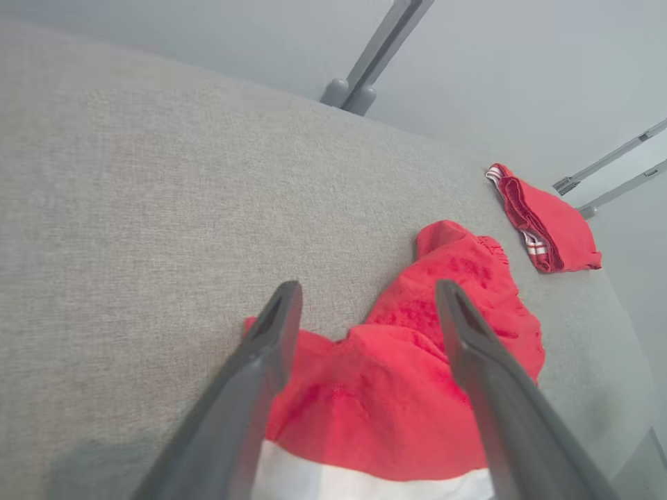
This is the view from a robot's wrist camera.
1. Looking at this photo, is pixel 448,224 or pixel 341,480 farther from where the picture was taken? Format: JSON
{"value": "pixel 448,224"}
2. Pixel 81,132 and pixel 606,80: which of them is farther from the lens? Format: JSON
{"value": "pixel 606,80"}
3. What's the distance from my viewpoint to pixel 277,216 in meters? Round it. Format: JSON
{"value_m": 0.27}
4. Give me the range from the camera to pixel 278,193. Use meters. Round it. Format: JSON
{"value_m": 0.28}
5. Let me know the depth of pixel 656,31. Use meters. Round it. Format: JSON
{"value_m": 0.66}
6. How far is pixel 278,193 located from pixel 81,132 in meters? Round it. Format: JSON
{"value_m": 0.13}
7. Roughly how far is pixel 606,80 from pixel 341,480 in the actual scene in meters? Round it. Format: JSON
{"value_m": 1.08}
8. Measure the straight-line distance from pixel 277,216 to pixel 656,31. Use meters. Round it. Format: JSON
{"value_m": 0.98}
